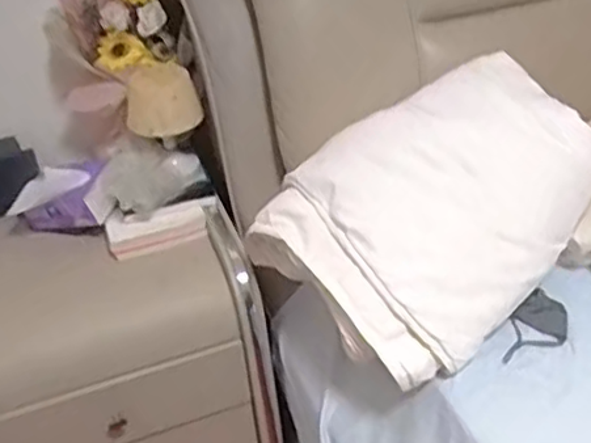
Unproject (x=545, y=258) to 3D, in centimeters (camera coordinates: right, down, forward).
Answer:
(29.7, 4.4, 89.7)

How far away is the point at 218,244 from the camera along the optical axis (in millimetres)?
1063

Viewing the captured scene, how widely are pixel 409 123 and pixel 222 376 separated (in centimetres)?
45.3

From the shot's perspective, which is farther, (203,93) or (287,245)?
(203,93)

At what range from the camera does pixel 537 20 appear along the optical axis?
115.5 centimetres

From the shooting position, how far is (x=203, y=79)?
3.411 ft

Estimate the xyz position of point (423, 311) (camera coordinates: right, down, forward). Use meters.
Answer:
(0.145, 0.101, 0.851)

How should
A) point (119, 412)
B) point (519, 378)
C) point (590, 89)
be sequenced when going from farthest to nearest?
point (590, 89) → point (119, 412) → point (519, 378)

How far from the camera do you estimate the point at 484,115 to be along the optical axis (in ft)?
2.990

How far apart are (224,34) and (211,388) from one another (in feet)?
1.630

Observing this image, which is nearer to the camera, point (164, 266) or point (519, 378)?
point (519, 378)

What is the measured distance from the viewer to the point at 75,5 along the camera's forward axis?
41.05 inches

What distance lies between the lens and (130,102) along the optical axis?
1.097 metres

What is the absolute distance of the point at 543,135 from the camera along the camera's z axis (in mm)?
908

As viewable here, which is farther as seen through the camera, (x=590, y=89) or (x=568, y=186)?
(x=590, y=89)

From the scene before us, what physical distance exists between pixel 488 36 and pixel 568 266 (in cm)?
38.0

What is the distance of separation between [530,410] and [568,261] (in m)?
0.226

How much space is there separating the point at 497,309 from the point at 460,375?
0.088 m

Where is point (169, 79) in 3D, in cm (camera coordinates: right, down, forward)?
(-18.6, -21.0, 111.7)

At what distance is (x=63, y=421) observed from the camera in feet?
3.356

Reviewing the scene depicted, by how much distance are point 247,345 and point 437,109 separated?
425 mm

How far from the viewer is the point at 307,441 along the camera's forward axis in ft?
3.791

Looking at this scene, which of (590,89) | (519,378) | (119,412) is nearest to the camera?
(519,378)
